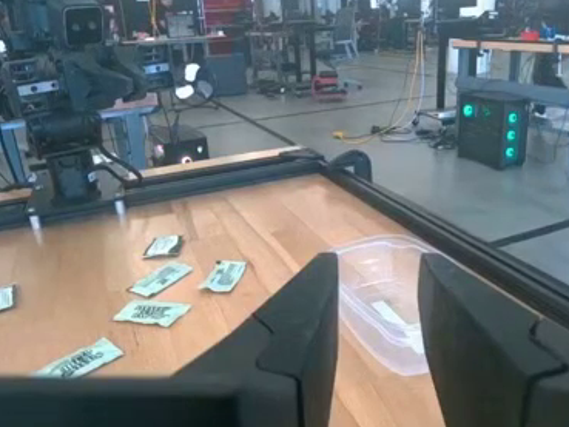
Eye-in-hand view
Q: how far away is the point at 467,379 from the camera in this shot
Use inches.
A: 3.0in
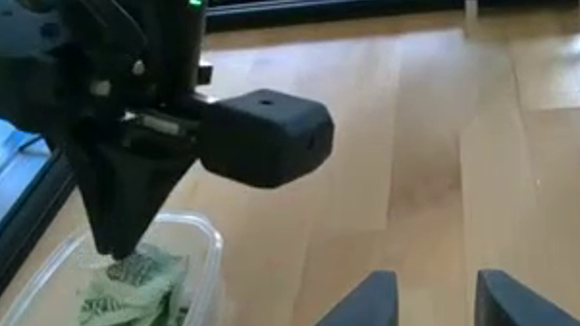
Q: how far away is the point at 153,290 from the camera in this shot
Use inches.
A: 12.9in
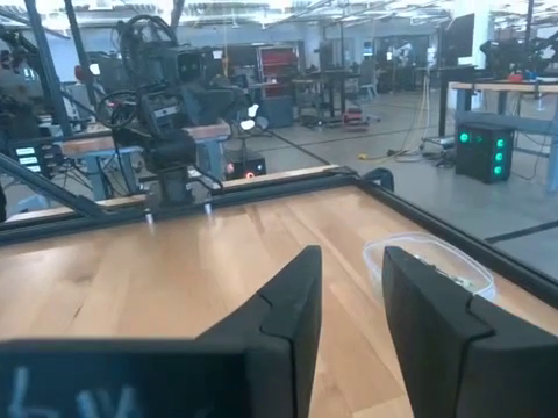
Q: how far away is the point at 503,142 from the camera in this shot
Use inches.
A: 132.5in
